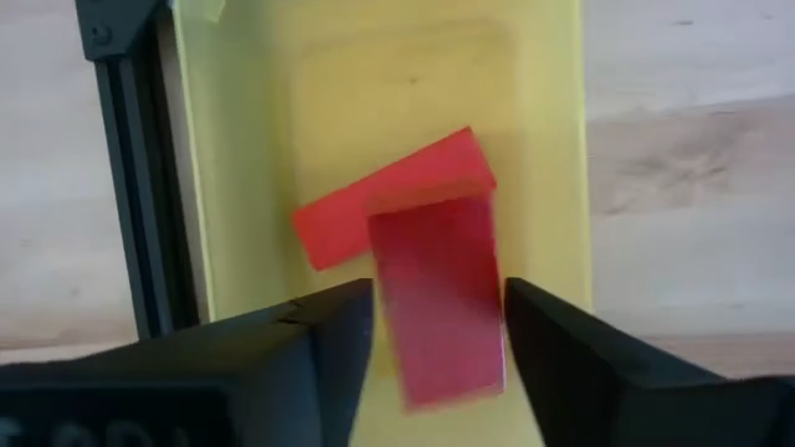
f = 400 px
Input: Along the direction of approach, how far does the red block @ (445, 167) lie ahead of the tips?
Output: Around 2.9 inches forward.
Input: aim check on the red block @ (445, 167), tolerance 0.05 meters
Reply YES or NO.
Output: YES.
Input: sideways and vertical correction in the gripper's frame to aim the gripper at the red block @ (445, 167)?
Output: Go 0.3 inches right and 0.8 inches up.
